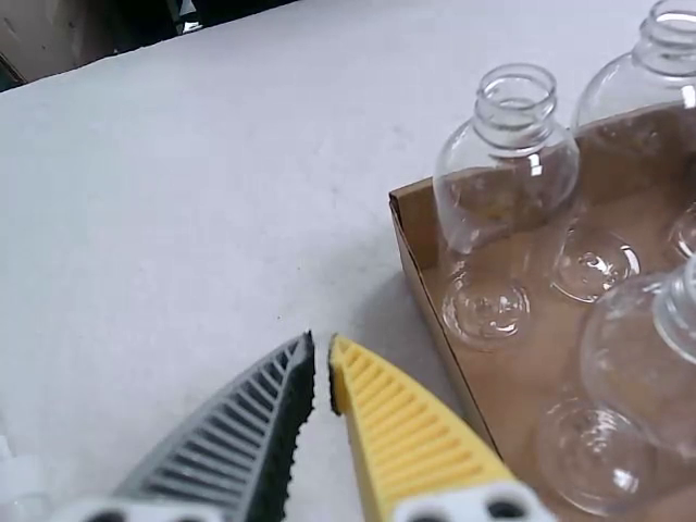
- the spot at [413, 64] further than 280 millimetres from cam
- Yep.
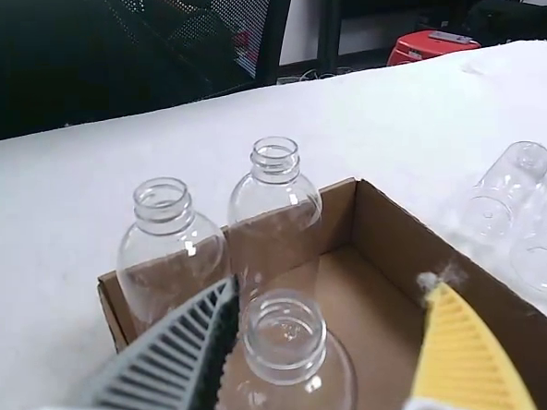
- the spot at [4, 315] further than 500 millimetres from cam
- Nope.
